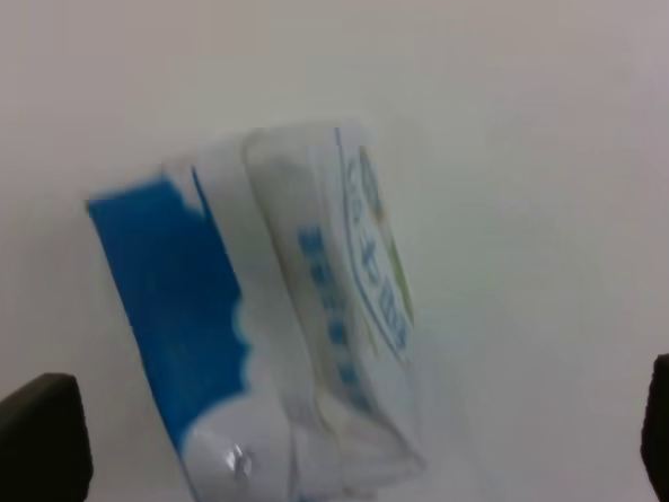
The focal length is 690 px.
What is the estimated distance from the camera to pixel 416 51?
199 mm

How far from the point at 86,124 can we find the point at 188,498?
124mm

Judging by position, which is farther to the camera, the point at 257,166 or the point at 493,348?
the point at 493,348

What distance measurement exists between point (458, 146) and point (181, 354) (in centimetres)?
12.0

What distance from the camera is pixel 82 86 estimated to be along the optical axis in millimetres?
207

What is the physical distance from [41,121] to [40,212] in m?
0.03

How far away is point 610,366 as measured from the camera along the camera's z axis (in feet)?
0.70

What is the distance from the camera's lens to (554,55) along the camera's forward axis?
7.76 inches

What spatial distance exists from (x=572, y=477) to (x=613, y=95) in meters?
0.12

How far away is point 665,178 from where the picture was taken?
20.1 cm

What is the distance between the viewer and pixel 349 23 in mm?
199

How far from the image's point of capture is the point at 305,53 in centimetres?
20.1

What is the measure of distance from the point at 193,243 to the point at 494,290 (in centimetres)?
12.6

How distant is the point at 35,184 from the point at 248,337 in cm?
13.2

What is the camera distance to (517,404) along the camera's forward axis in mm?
216

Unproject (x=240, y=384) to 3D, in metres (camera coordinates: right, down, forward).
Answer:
(-0.015, 0.022, 0.113)

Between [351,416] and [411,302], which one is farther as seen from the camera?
[411,302]

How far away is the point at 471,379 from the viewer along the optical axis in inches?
8.49

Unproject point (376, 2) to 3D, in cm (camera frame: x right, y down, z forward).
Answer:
(1.2, -7.1, 19.8)

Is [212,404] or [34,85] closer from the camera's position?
[212,404]

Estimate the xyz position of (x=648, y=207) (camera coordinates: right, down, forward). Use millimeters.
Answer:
(92, -13, 203)
